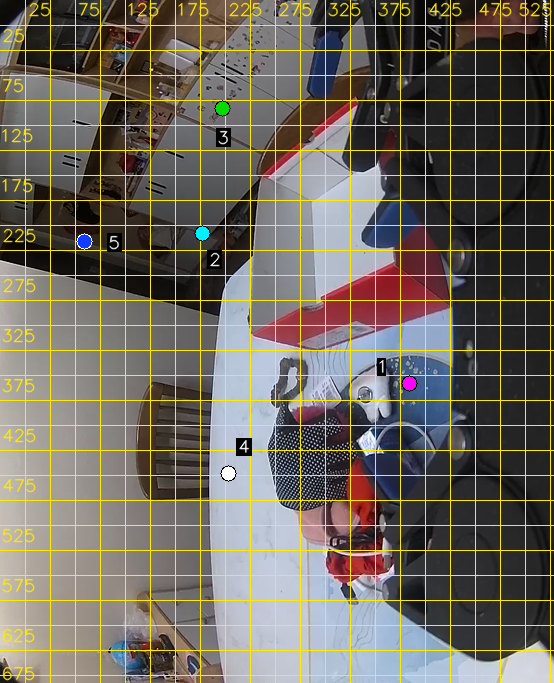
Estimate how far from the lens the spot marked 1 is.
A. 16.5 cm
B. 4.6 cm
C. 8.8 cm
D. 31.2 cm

D. 31.2 cm

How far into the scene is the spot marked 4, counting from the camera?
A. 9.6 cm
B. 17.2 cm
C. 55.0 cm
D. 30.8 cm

C. 55.0 cm

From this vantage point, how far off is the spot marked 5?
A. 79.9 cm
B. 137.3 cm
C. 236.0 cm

C. 236.0 cm

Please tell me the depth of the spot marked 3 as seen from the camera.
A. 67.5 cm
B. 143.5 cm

B. 143.5 cm

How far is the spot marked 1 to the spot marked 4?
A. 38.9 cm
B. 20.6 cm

A. 38.9 cm

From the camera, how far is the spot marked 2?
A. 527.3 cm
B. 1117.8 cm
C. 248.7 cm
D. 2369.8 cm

C. 248.7 cm

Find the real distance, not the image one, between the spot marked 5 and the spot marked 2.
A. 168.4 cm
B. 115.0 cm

B. 115.0 cm

